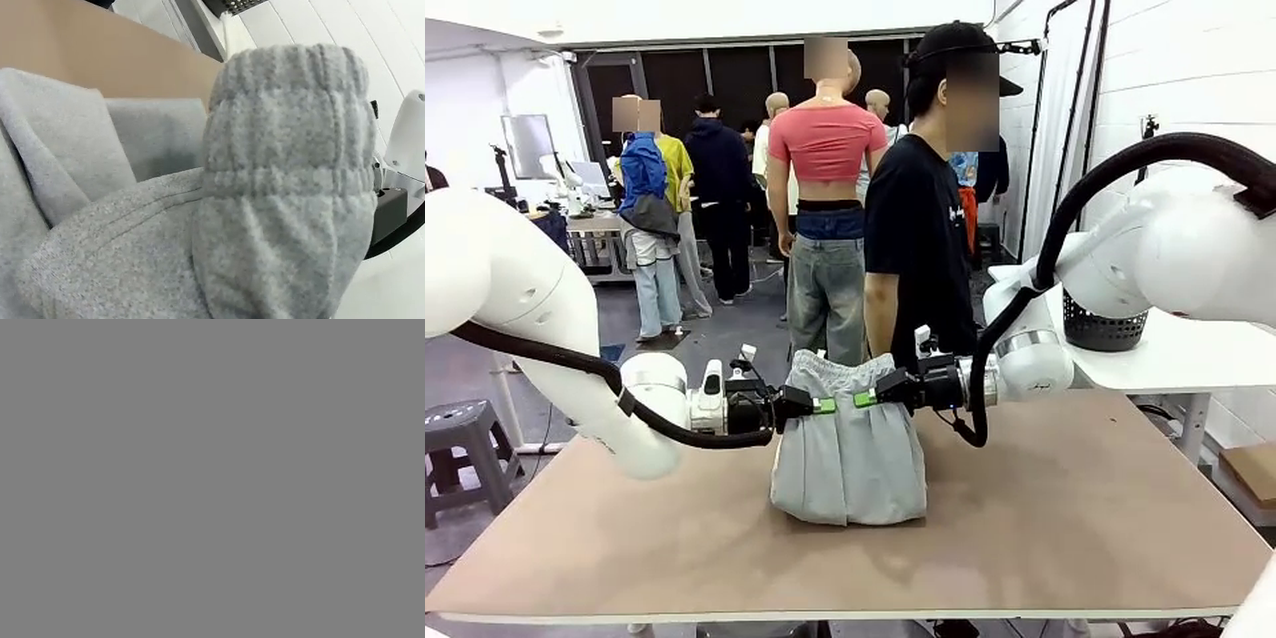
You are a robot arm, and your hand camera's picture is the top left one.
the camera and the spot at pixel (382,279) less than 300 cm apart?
yes

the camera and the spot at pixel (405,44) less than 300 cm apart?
yes

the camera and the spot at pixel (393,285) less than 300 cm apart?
yes

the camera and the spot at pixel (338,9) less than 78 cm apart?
no

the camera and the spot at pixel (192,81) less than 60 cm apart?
yes

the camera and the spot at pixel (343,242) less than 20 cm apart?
yes

